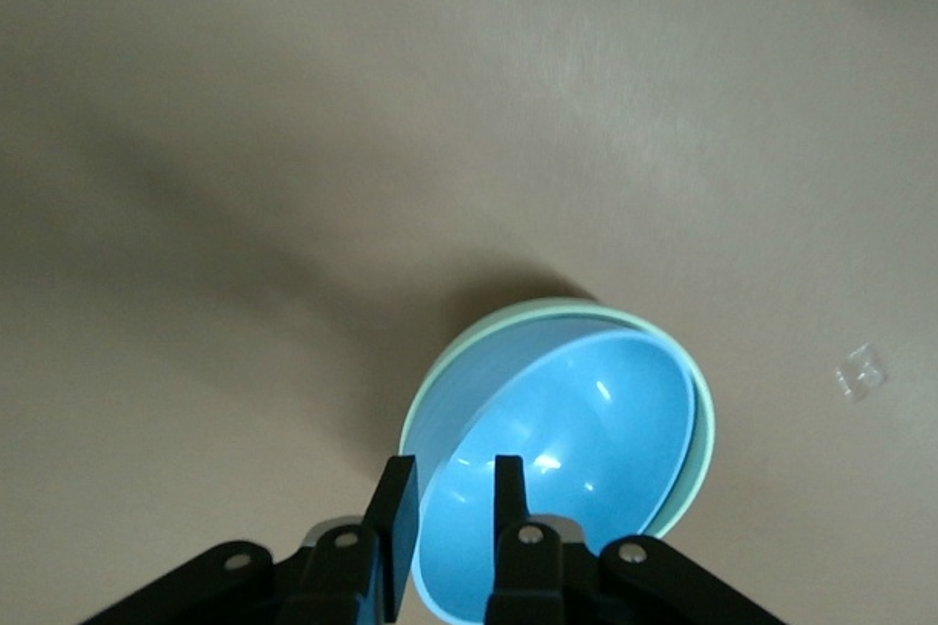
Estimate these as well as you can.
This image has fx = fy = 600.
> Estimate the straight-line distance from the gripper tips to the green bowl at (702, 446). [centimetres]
13.8 centimetres
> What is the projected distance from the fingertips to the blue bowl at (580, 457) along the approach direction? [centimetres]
11.8 centimetres
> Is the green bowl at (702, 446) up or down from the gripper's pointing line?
down
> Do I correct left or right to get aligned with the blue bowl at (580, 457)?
right
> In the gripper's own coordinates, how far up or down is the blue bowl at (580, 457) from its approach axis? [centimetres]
down by 4.0 centimetres
